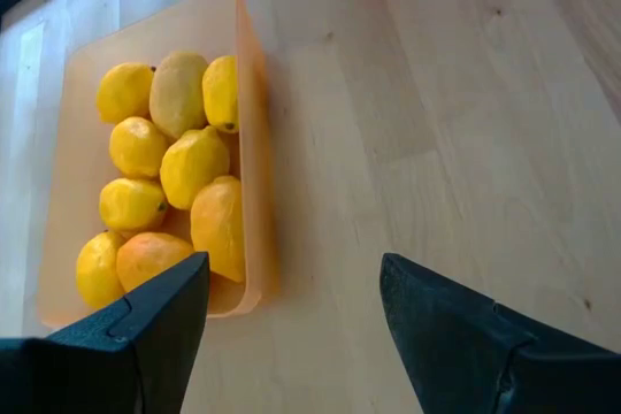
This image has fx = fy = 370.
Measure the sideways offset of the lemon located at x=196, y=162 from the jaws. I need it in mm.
56 mm left
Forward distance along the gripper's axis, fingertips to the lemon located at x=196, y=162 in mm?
around 180 mm
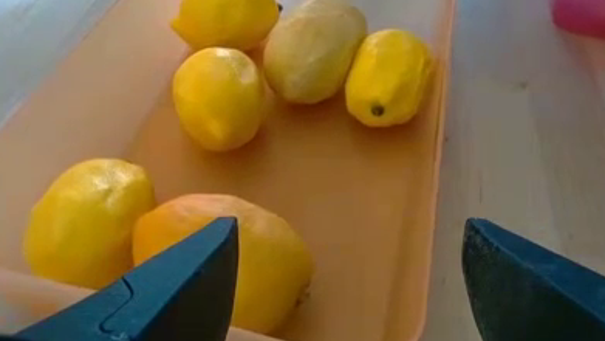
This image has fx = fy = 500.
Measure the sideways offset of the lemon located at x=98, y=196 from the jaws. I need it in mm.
97 mm left
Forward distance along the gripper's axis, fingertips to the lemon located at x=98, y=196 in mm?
around 91 mm
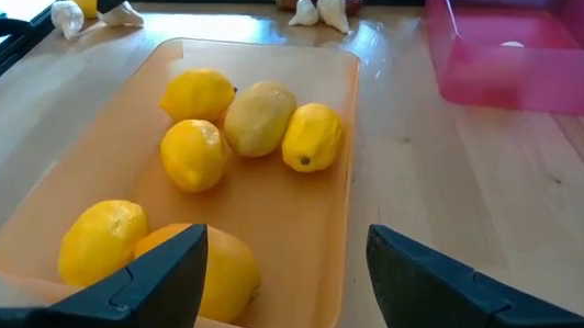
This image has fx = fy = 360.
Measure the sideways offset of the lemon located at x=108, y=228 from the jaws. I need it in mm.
98 mm left
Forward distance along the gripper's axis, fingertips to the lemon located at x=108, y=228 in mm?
around 89 mm
